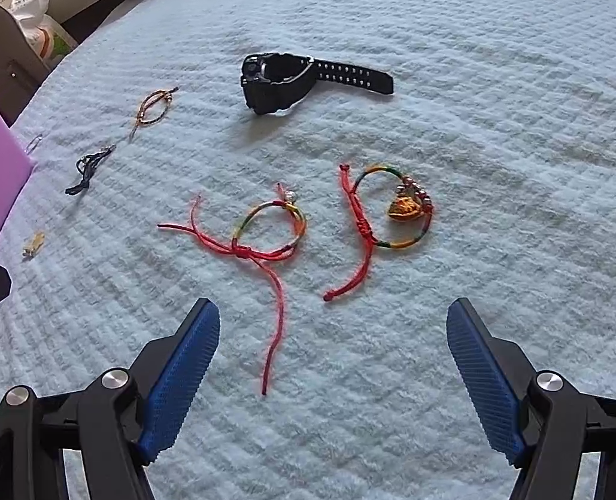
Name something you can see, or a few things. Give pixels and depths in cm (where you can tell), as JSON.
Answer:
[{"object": "black cord necklace", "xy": [89, 170]}, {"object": "black watch", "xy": [284, 82]}, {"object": "yellow pendant", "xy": [33, 245], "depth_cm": 31.8}, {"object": "gold charm", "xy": [403, 207], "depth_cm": 21.2}, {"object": "brown braided bracelet", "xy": [153, 106]}]

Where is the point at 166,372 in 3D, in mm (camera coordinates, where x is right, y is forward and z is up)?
(-36, 84, -31)

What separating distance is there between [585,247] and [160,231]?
29.3cm

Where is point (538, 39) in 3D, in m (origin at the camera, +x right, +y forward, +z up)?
(0.242, 0.285, 0.220)

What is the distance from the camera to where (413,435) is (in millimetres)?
156

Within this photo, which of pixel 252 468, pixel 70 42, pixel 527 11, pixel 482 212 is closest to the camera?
pixel 252 468

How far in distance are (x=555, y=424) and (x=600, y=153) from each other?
24.1 cm

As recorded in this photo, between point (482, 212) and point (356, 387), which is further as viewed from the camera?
point (482, 212)

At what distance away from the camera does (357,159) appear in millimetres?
254

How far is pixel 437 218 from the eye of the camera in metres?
0.214

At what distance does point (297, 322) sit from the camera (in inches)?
7.98

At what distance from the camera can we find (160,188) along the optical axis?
0.298 metres

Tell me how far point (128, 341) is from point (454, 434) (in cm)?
20.6

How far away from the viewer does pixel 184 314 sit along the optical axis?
0.225 metres

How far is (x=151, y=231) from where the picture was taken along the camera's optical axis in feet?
0.883

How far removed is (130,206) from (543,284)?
1.052 feet

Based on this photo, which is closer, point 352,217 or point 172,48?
point 352,217

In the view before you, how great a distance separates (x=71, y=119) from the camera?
45.2 cm
